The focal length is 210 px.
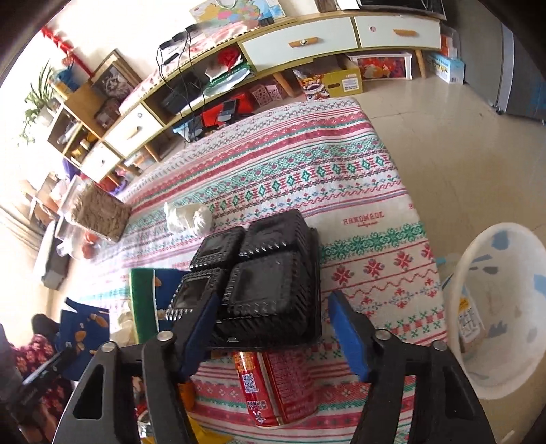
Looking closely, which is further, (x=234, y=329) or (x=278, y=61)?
(x=278, y=61)

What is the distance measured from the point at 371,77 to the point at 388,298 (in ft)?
3.537

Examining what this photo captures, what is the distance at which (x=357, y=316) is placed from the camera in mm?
84

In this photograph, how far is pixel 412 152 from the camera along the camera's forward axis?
1.700 feet

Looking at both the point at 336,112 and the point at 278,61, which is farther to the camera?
the point at 278,61

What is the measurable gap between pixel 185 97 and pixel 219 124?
0.761 ft

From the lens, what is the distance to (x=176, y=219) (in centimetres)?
22.9

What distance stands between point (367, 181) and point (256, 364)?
0.632 ft

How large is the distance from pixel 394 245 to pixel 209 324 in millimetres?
156

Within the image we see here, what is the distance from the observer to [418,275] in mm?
144

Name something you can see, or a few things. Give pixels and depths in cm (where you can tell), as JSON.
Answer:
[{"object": "black plastic tray", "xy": [263, 280], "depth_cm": 12.4}, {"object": "white bin", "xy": [498, 307]}, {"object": "red can", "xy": [256, 386], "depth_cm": 10.7}]

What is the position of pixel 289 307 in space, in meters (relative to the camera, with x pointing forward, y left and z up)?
(0.104, -0.008, -0.034)

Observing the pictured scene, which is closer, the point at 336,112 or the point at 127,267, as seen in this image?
the point at 336,112

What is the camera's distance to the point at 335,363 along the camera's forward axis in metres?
0.138

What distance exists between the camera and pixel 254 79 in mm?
714

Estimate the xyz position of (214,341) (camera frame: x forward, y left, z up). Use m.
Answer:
(0.128, 0.041, -0.069)

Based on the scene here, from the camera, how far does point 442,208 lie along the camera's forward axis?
425mm

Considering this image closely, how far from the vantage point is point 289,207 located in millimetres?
211
